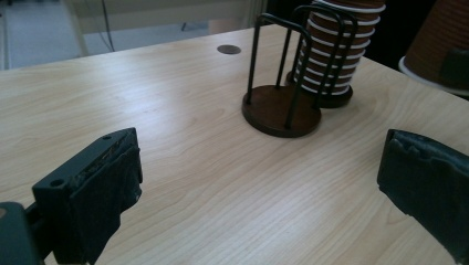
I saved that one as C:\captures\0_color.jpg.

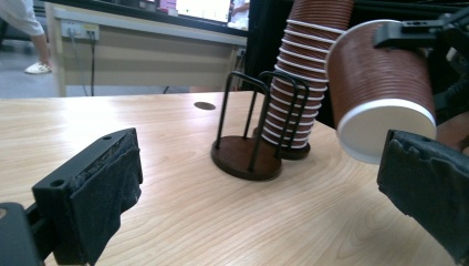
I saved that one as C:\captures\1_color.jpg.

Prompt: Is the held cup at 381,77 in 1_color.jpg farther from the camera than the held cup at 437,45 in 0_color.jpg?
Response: no

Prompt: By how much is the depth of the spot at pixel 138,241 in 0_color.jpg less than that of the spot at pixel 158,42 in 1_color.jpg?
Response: 1357 mm

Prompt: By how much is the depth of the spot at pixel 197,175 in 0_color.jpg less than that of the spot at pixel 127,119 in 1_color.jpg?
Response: 169 mm

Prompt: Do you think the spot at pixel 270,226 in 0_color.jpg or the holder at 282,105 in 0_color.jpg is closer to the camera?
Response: the spot at pixel 270,226 in 0_color.jpg

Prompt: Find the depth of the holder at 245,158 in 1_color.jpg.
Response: 344 mm

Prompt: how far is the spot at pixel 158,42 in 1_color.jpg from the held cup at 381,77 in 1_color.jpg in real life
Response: 1588 mm

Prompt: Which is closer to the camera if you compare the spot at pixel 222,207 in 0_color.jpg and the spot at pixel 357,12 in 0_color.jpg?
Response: the spot at pixel 222,207 in 0_color.jpg

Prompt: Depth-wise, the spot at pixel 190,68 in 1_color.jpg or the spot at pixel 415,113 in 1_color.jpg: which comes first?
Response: the spot at pixel 415,113 in 1_color.jpg

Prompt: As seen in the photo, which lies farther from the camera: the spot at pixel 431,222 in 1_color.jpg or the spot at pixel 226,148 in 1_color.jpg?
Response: the spot at pixel 226,148 in 1_color.jpg

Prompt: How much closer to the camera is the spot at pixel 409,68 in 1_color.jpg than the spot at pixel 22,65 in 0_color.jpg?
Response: 1436 mm

